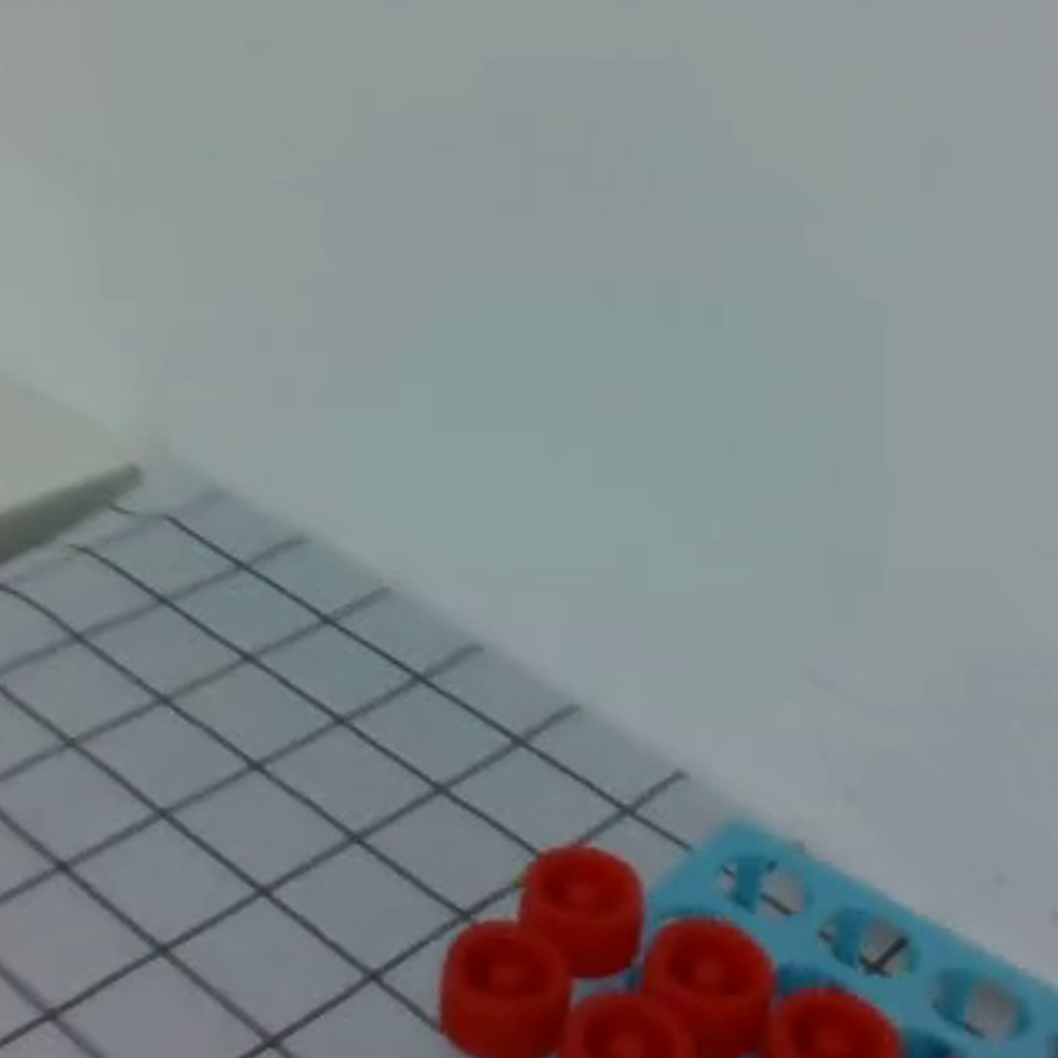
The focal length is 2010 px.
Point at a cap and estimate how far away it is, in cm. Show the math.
Location: (508, 982)
Endpoints: (442, 992), (569, 992)
Size in pixels = 569 - 442 = 127 px
Physical size ≈ 2.7 cm
Depth = focal length × physical size / size in pixels = 2010 × 2.7 / 127 = 42.7 cm
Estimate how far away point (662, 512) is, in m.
0.640
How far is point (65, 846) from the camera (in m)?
0.614
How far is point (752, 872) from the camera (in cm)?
57.5
